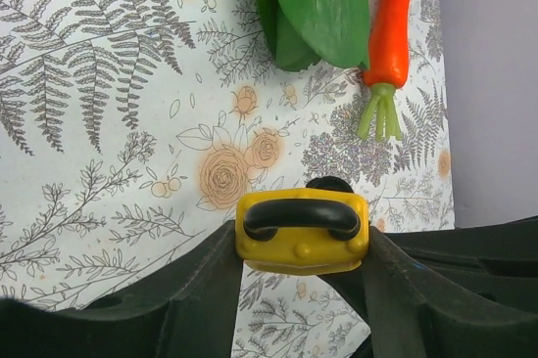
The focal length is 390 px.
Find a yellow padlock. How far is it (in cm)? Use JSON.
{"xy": [290, 217], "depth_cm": 10.7}
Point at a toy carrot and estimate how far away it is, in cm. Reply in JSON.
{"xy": [388, 48], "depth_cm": 34.0}
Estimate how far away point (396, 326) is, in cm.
8.7
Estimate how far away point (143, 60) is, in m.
0.214
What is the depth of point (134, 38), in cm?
20.9
